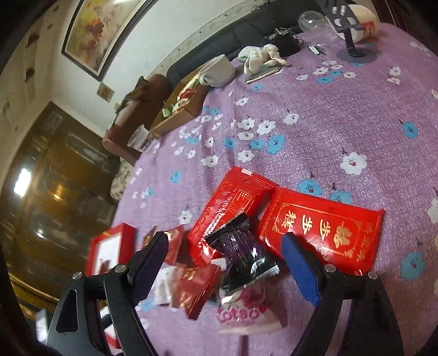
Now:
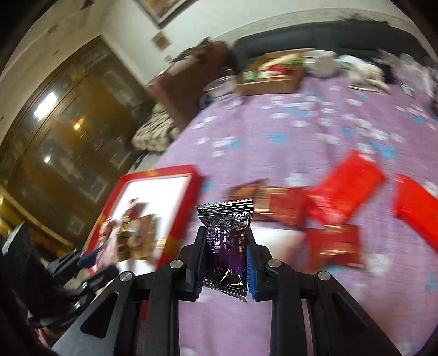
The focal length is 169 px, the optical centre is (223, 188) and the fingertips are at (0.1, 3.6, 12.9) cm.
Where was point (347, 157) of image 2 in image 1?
[224, 175]
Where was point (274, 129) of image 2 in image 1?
[175, 168]
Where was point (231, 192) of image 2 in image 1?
[143, 241]
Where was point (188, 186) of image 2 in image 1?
[123, 242]
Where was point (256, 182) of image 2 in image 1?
[152, 231]
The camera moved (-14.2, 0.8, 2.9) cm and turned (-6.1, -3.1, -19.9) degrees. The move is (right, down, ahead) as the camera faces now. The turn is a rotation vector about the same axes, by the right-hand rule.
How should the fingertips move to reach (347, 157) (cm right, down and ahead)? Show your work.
Same point in image 1: (224, 175)
Lens distortion: too large to triangulate
Depth by eye ≈ 16.8 cm
Right of the camera ≈ 15.6 cm
Down from the camera ≈ -4.0 cm
Offset = (right, down, depth) - fingertips = (15.6, -4.0, 16.8) - (0.1, 3.6, 12.9) = (15.5, -7.6, 3.9) cm
Between the fingers? no
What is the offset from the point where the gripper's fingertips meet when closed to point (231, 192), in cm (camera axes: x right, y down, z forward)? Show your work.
Same point in image 1: (143, 241)
Lens distortion: too large to triangulate
Depth by eye ≈ 22.0 cm
Right of the camera = (x - centre x) · depth / focal length = (231 - 223) · 22.0 / 169 = 1.0 cm
Down from the camera = (y - centre y) · depth / focal length = (192 - 188) · 22.0 / 169 = 0.5 cm
Offset = (right, down, depth) - fingertips = (1.0, 0.5, 22.0) - (0.1, 3.6, 12.9) = (0.9, -3.1, 9.1) cm
Between the fingers? no
